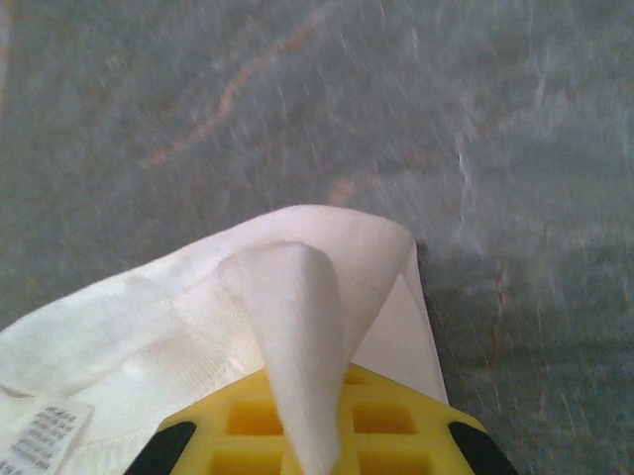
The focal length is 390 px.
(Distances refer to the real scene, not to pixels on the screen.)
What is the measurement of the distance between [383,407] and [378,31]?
0.582ft

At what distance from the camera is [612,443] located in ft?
0.407

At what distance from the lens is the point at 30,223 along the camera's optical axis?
0.416 metres

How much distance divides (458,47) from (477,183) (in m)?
0.061

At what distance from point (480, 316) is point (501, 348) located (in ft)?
0.045

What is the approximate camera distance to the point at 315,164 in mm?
203

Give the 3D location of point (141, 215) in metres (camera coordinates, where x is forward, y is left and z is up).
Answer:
(0.293, 0.136, 0.014)

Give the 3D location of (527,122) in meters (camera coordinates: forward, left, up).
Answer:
(0.148, -0.079, 0.043)

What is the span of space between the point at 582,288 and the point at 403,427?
0.099 metres

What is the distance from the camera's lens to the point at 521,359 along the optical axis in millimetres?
141

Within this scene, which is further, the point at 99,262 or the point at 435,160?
the point at 99,262

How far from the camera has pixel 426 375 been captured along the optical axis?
0.151m

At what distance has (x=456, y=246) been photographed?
0.519ft

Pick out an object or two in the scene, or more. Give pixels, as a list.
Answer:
- printed label [45,435]
- t-shirt [179,328]

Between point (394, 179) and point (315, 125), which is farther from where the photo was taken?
point (315, 125)

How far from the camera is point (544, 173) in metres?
0.143

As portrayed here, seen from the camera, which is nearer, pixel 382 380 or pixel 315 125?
pixel 382 380

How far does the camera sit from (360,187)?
0.613 feet
